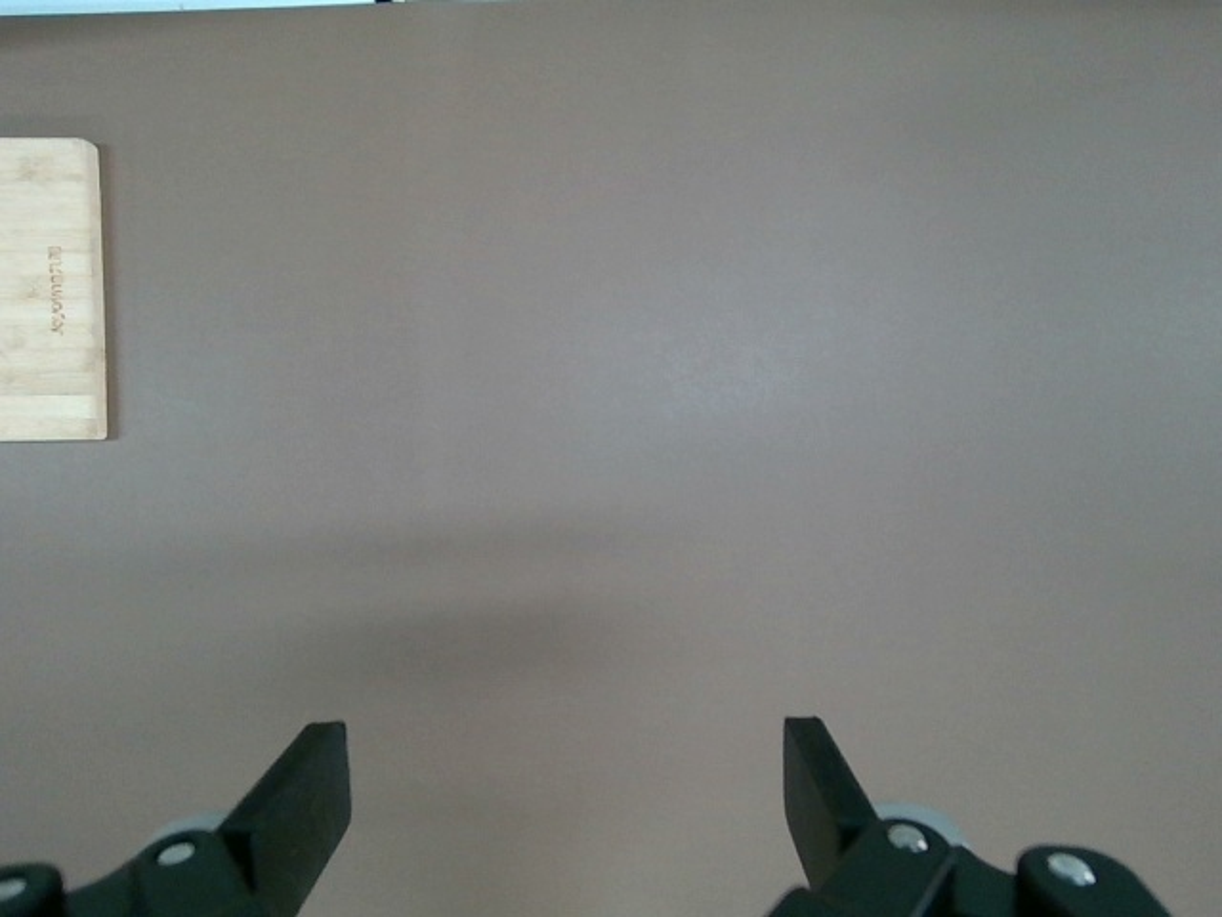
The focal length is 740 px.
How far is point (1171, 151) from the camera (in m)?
0.596
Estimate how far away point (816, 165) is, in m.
0.597
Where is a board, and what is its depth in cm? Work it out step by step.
Location: (52, 310)
Endpoints: (53, 138), (53, 440)
Size in the image = 440 - 138 = 302 px
True size ≈ 23.9 cm
Distance from the camera = focal length × true size / size in the image = 740 × 23.9 / 302 = 58.6 cm
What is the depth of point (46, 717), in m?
0.615
